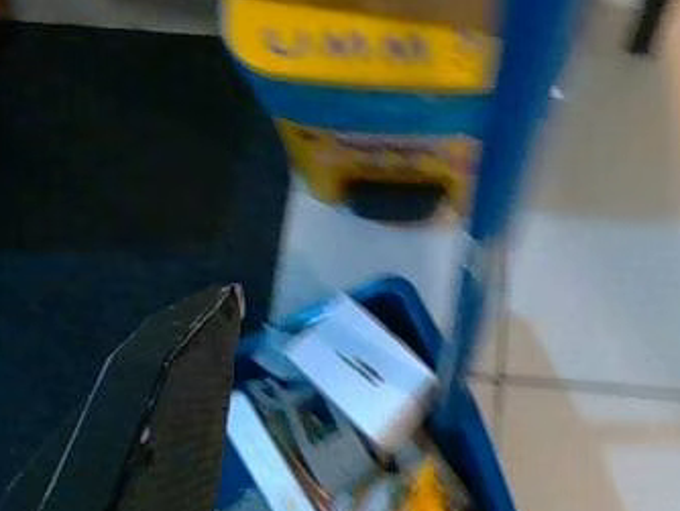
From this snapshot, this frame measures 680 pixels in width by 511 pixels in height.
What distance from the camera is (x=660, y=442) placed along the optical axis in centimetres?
77.3

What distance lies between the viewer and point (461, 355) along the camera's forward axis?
1.568 feet

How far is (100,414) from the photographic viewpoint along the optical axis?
82mm

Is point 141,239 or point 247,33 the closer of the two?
point 247,33

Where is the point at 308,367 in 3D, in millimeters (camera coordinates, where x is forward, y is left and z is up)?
(701, 25, -93)

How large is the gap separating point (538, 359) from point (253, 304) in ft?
0.951

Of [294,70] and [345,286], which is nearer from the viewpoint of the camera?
[294,70]

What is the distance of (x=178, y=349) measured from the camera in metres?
0.089

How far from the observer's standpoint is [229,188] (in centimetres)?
89.0

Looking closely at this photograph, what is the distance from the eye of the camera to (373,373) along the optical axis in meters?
0.687

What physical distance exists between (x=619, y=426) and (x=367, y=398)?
269 mm

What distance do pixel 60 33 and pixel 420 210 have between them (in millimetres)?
470

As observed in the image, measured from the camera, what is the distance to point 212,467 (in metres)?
0.099

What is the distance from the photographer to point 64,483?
0.246ft

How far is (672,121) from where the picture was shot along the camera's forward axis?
868mm

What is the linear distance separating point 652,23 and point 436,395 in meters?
0.471

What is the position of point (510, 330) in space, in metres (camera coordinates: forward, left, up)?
(0.818, -0.170, -0.076)

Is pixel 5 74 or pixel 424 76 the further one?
pixel 5 74

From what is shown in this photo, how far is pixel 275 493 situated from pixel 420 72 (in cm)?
38.4

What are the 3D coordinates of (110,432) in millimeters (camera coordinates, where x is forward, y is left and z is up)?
(79, 21, -16)

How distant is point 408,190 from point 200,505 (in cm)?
73.3
